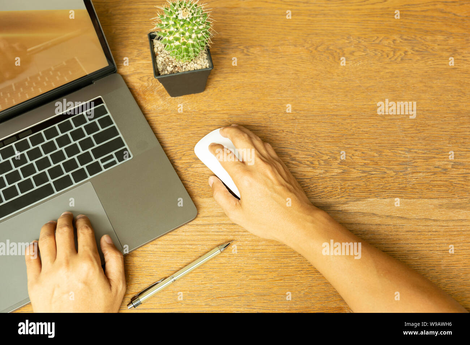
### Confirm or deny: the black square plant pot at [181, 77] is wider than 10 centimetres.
no

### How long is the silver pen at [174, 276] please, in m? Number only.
0.140

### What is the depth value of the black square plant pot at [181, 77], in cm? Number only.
38.2

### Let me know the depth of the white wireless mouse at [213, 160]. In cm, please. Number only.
40.1

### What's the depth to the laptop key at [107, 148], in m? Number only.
0.393

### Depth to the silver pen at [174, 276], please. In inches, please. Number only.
14.9

